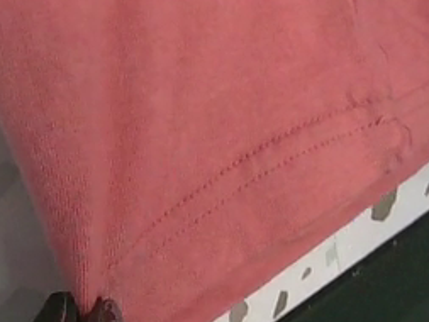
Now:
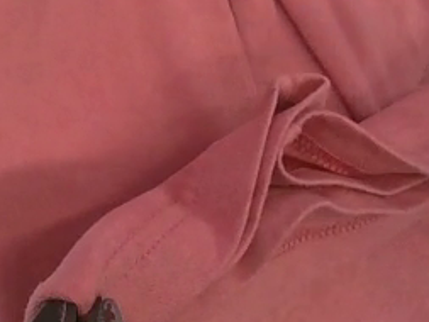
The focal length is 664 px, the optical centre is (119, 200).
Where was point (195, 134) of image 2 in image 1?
out of view
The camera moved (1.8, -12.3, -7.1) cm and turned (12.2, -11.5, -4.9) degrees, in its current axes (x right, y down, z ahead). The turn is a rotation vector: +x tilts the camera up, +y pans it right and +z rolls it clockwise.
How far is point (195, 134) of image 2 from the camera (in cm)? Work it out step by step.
Same point in image 1: out of view, so can't triangulate
Estimated depth ≈ 22.9 cm
